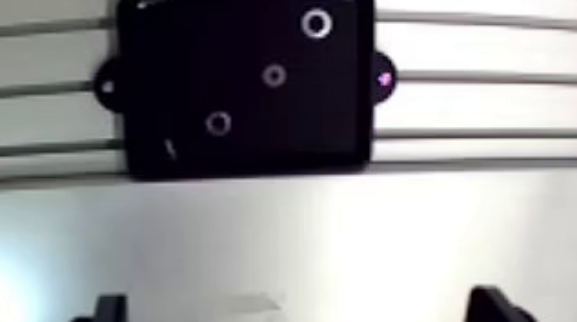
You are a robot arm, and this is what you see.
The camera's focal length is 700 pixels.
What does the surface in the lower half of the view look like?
Pale, smooth and shiny
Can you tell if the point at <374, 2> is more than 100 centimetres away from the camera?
no
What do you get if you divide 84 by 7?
Dividing 84 by 7 gives 12.
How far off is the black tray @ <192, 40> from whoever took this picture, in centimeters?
53.6
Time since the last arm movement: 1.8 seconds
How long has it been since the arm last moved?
It has been 1.8 seconds since the arm last moved.
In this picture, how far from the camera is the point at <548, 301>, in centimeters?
66.3
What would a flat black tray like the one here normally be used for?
Holding small items
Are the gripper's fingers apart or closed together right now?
The gripper is open, with its two fingers well apart.
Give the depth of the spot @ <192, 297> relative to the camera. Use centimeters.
59.7
